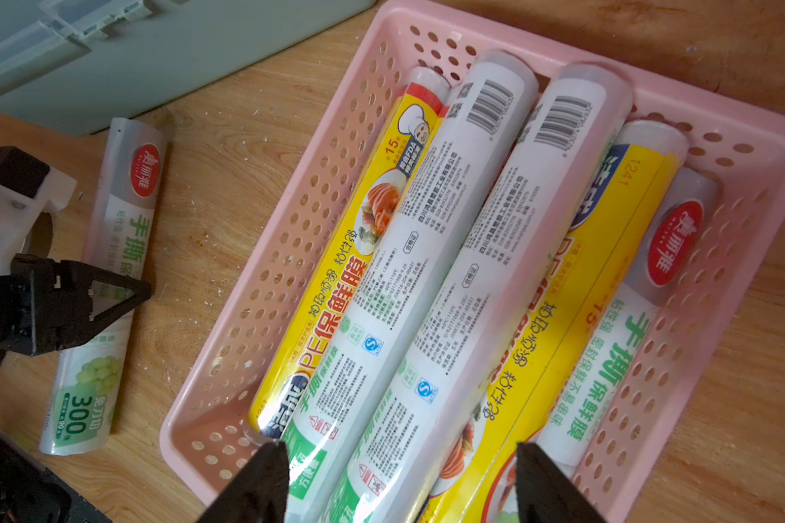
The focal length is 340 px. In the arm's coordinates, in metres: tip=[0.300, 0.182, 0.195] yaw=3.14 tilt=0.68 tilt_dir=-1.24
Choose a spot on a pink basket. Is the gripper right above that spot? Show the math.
Pink basket: pixel (750, 145)
Going straight down, the gripper lands at: (454, 403)
Error right in the image ~ 0.157 m
Error up in the image ~ 0.126 m
Image right, in the arm's axes = (cos(yaw), sin(yaw)) = (cos(3.14), sin(3.14)) = (-1.000, 0.002)
Image up, in the arm's axes = (-sin(yaw), cos(yaw)) = (-0.002, -1.000)
Move = error right * image right + error up * image up = 0.157 * (-1.000, 0.002) + 0.126 * (-0.002, -1.000) = (-0.157, -0.126) m
New position = tip + move = (0.300, 0.182) + (-0.157, -0.126) = (0.143, 0.056) m
Length of the move = sqrt((-0.157)**2 + (-0.126)**2) = 0.201 m
Lined up (within 0.02 m)? 0.201 >= 0.02, so no
